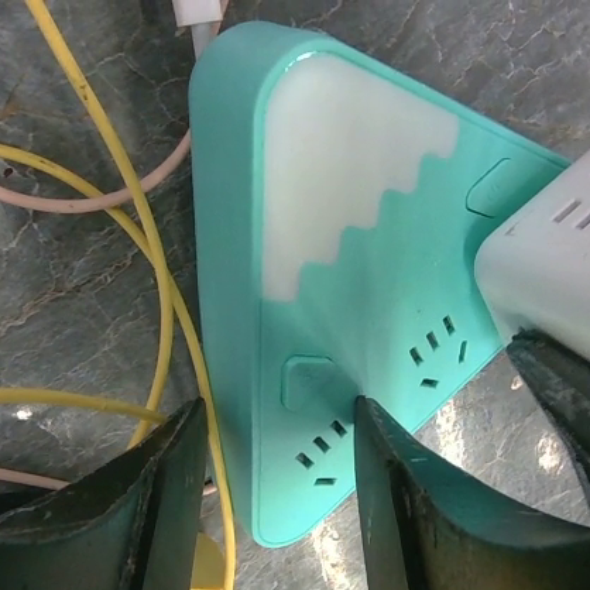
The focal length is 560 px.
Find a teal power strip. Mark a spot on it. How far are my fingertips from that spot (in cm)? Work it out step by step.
Where the fingertips would meet: pixel (278, 410), depth ≈ 14.9 cm
Teal power strip: pixel (353, 189), depth ≈ 11.8 cm
Forward = object depth - fingertip depth = 11.8 - 14.9 = -3.1 cm
Right of the fingertips ≈ 1.6 cm
Down from the fingertips ≈ -5.1 cm
Total distance = √(forward² + right² + down²) = √((-3.1)² + 1.6² + (-5.1)²) = 6.2 cm
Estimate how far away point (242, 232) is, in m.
0.118
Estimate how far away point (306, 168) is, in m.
0.111
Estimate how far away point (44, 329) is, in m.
0.146
